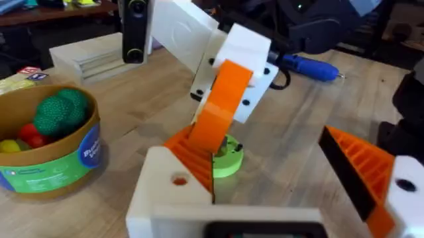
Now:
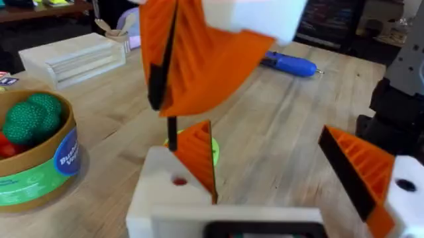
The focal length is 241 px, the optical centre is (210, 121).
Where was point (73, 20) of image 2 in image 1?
[98, 20]
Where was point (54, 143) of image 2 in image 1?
[79, 136]
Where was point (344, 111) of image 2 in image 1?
[365, 117]
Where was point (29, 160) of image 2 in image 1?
[56, 150]
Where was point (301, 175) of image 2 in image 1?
[318, 180]
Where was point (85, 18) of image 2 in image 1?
[109, 19]
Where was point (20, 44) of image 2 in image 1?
[50, 42]
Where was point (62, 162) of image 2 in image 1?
[85, 155]
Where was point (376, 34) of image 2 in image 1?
[404, 39]
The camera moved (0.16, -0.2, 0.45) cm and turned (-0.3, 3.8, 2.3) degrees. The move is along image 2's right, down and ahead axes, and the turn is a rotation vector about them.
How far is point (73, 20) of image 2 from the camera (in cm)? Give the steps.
In image 1: (98, 20)
Lens distortion: small
Without the rotation = (98, 20) rotated by (0.3, -3.8, -2.3) degrees = (73, 20)
Parallax in x = 73 - 73 = 0 px, too small to triangulate
Estimated depth ≈ 302.0 cm
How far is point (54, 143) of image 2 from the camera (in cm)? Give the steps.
In image 1: (79, 136)
Lens distortion: small
Without the rotation = (79, 136) rotated by (0.3, -3.8, -2.3) degrees = (58, 141)
Parallax in x = 58 - 54 = 4 px, too small to triangulate
Estimated depth ≈ 26.0 cm
